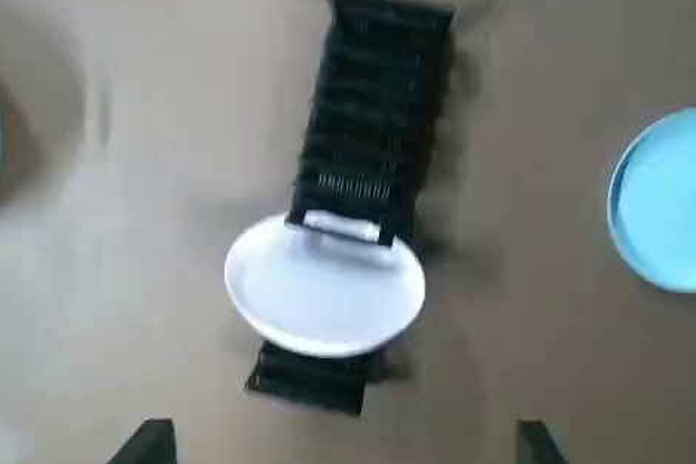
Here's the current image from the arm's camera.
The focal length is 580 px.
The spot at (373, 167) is 3.5 cm above the table.
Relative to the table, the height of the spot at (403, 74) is 3.1 cm.
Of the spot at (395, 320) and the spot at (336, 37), the spot at (395, 320) is higher.
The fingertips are 46.4 cm off the table.
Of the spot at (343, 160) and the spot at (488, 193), the spot at (343, 160) is higher.
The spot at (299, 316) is 12.9 cm above the table.
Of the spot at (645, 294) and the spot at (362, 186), the spot at (645, 294) is lower.
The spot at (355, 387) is 6.0 cm above the table.
